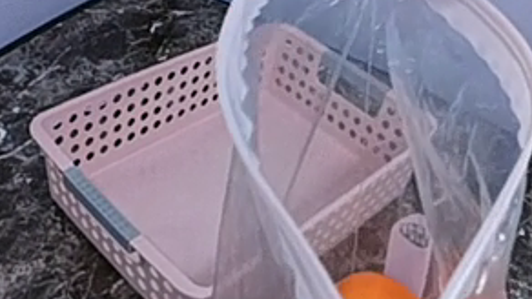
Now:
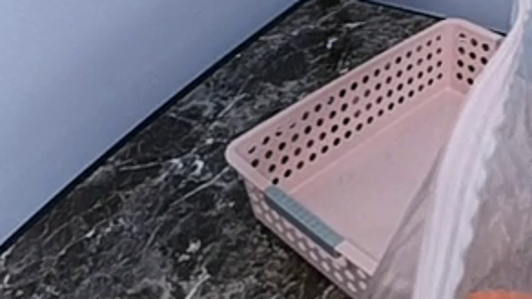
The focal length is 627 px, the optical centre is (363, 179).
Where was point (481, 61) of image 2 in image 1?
[303, 70]
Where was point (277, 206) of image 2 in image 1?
[75, 190]
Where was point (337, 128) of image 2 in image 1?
[147, 116]
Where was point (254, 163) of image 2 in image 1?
[57, 140]
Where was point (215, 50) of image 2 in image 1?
[37, 15]
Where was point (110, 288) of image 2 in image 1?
out of view
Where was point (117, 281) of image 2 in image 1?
out of view
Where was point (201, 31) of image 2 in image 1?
out of view
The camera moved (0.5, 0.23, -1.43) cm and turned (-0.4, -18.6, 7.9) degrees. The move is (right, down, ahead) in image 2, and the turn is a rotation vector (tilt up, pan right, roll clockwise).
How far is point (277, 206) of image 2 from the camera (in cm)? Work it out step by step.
Match in image 1: (75, 190)
Lens distortion: too large to triangulate
Depth ≈ 45.2 cm
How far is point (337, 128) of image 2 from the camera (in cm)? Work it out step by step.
Match in image 1: (147, 116)
Lens distortion: too large to triangulate
Depth ≈ 58.3 cm
